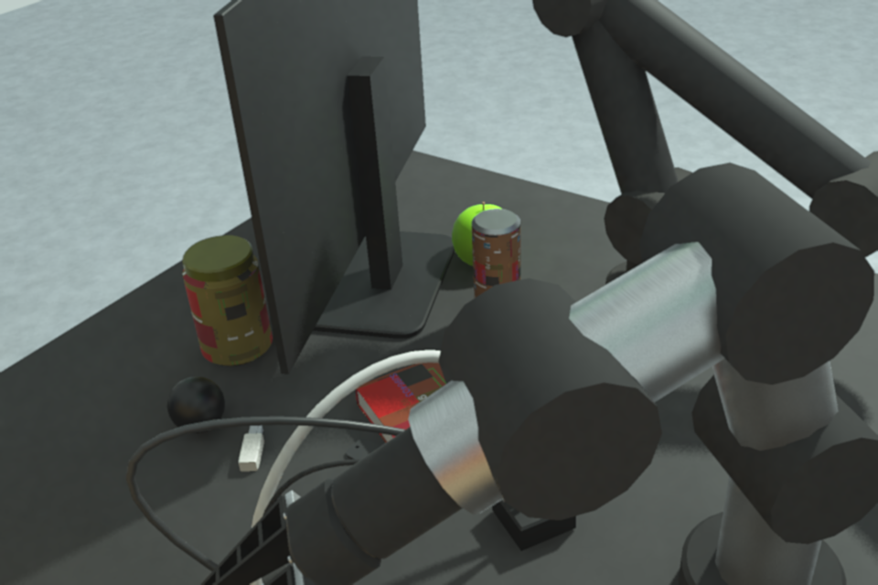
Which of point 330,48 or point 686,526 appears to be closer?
point 686,526

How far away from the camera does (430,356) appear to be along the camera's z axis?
0.77 meters

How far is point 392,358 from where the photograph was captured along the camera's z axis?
0.76 m

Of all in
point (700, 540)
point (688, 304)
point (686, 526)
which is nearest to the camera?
point (688, 304)

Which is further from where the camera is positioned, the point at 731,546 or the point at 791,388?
the point at 731,546

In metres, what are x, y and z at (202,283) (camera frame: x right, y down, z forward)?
(-0.246, -0.009, 0.993)

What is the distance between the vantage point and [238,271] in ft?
3.26

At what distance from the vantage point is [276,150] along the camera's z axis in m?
0.83

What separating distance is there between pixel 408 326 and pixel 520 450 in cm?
59.7

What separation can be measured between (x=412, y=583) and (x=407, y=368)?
0.845 feet

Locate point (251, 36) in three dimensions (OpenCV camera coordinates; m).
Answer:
(-0.150, -0.206, 0.767)

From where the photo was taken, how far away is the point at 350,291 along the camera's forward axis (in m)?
1.15

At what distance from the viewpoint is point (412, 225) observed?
129.0 cm

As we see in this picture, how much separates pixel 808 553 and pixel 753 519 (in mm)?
54

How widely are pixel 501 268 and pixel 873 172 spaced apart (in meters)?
0.38

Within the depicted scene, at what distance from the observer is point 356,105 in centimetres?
101.7

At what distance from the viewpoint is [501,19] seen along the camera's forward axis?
187.56 inches
